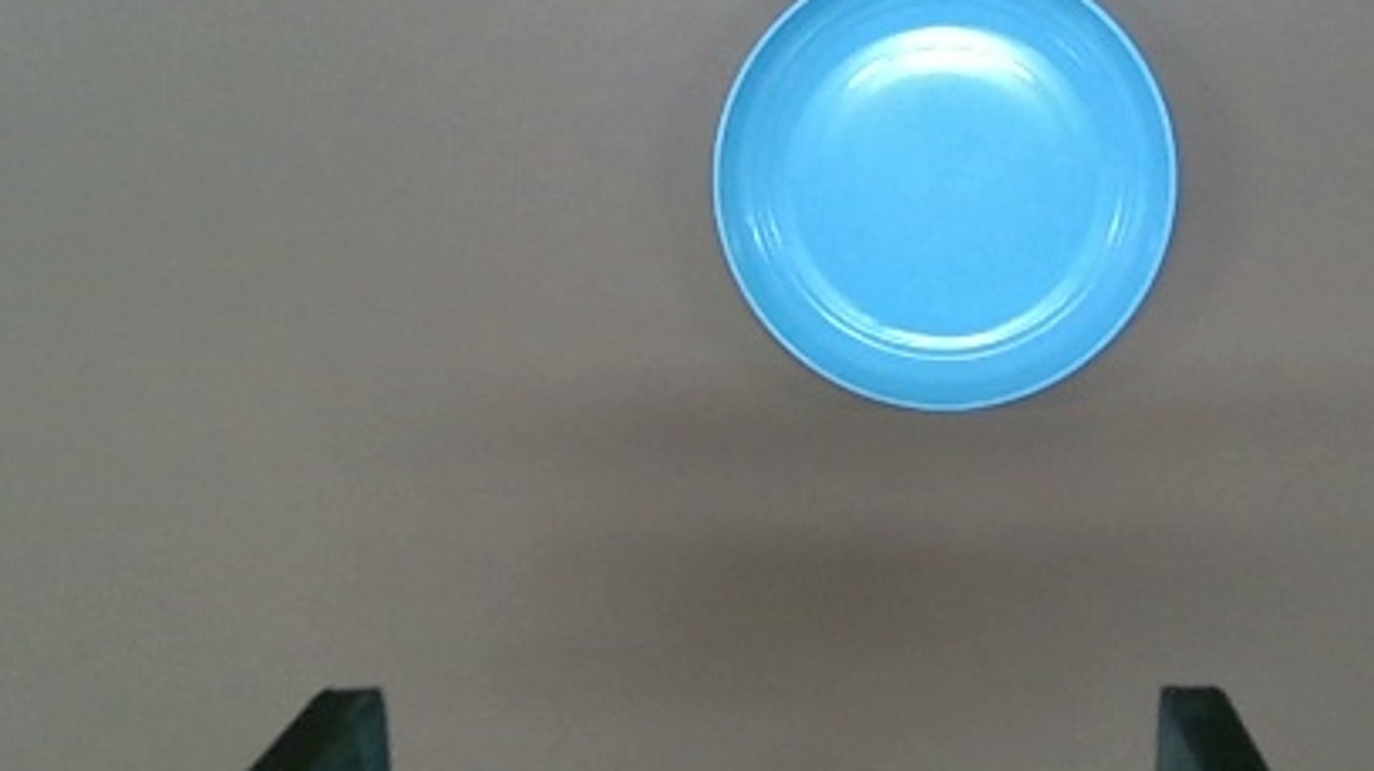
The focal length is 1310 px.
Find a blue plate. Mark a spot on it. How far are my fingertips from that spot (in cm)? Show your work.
Where the fingertips would meet: at (777, 716), depth ≈ 16.4 cm
Blue plate: at (947, 176), depth ≈ 57.3 cm
Forward = object depth - fingertip depth = 57.3 - 16.4 = 40.9 cm
Right of the fingertips ≈ 4.9 cm
Down from the fingertips ≈ -8.3 cm
Straight-line distance = √(forward² + right² + down²) = √(40.9² + 4.9² + (-8.3)²) = 42.0 cm
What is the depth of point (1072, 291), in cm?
56.9
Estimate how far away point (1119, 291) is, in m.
0.56
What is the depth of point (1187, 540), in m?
0.59
